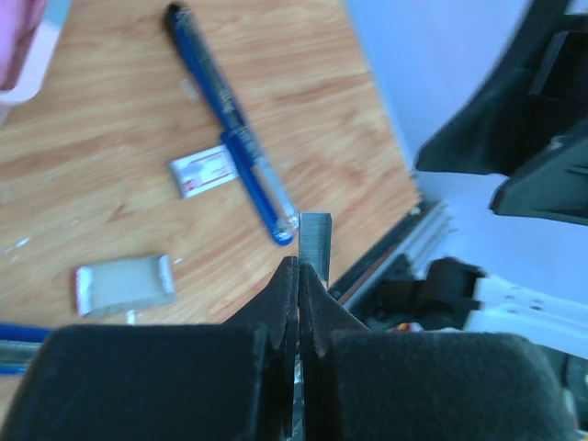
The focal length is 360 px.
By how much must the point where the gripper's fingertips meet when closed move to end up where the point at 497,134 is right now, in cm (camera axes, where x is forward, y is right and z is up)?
(5.9, 11.7, 7.1)

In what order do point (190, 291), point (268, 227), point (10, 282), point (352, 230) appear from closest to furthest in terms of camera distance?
point (10, 282) < point (190, 291) < point (268, 227) < point (352, 230)

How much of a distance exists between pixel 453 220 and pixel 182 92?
627mm

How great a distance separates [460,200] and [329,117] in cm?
37.7

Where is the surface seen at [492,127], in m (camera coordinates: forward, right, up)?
(0.204, 0.111, 0.055)

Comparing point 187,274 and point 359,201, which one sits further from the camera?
point 359,201

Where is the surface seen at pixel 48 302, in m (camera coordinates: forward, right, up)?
(0.280, -0.199, -0.062)

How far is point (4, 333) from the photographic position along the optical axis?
10.00 inches

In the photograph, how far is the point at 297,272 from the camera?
12.6 centimetres

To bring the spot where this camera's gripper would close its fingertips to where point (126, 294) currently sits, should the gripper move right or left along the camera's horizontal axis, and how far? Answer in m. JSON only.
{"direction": "left", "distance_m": 0.153}

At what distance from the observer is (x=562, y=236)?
66.8cm

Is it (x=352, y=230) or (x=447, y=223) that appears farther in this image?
(x=447, y=223)

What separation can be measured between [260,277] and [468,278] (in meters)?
0.268

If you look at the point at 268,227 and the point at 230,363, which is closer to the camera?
the point at 230,363

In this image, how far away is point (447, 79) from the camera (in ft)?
2.177

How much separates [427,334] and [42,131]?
356 millimetres

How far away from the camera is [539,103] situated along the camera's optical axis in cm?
20.7

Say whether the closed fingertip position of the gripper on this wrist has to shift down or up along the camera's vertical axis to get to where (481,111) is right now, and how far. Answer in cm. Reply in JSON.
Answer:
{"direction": "up", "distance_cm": 8.0}

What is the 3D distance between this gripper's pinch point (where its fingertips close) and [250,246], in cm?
27.5

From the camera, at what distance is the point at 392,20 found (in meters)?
0.676

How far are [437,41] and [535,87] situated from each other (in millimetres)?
523

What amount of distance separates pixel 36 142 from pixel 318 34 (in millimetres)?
437

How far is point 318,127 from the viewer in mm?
532

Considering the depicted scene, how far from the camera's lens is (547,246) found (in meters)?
0.692

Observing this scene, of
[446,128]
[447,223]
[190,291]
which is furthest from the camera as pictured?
[447,223]

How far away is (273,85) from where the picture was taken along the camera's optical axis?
0.482 m

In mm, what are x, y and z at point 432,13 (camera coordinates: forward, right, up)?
(631, 236, 374)
